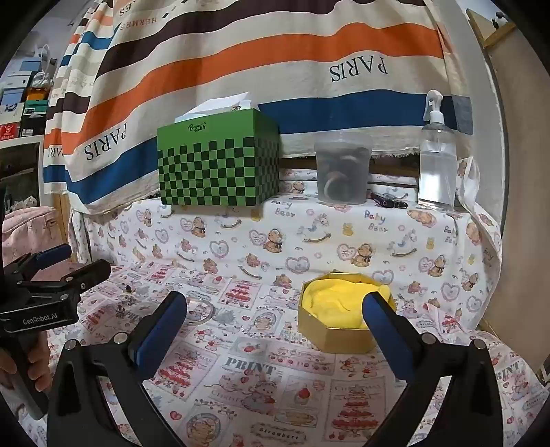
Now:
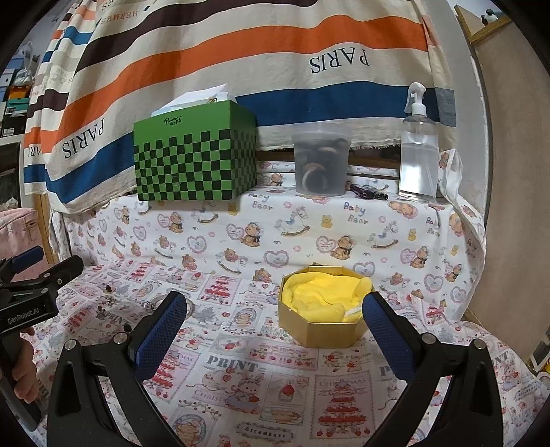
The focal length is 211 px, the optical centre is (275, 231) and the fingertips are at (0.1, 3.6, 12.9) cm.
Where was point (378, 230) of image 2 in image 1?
[397, 238]
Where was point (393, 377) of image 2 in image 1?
[404, 381]
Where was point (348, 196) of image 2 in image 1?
[369, 204]
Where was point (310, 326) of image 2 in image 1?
[329, 331]
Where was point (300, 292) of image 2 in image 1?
[320, 298]
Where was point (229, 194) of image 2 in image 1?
[253, 200]
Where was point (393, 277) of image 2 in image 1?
[410, 285]
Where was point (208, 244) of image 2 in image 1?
[230, 249]
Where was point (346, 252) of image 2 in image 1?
[365, 260]
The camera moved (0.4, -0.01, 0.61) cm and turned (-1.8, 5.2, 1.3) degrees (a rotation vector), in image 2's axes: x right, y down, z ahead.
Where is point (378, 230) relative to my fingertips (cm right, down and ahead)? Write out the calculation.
Match in image 1: (397, 238)
Lens distortion: too large to triangulate
Estimated depth: about 26.9 cm
Right of the camera: about 14.4 cm
Down from the camera: about -0.2 cm
From the fingertips = (right, down, depth) - fingertips = (14.4, -0.2, 26.9) - (0.1, 3.6, 12.9) = (14.3, -3.8, 14.0) cm
Between the fingers? no
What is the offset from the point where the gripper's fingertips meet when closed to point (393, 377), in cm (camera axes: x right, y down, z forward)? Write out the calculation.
Match in image 1: (404, 381)
Lens distortion: too large to triangulate
Estimated depth: about 14.2 cm
Right of the camera: about 11.3 cm
Down from the camera: about 13.9 cm
From the fingertips = (right, down, depth) - fingertips = (11.3, 13.9, 14.2) - (0.1, 3.6, 12.9) = (11.2, 10.3, 1.3) cm
Between the fingers? no
